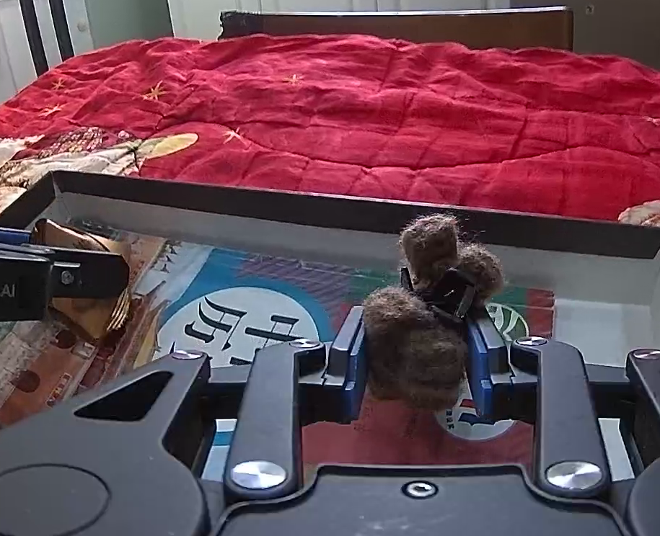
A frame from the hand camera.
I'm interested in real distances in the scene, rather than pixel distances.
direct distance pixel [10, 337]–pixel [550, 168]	12 inches
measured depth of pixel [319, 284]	9 inches
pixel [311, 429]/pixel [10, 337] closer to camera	pixel [311, 429]
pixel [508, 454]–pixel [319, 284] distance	4 inches
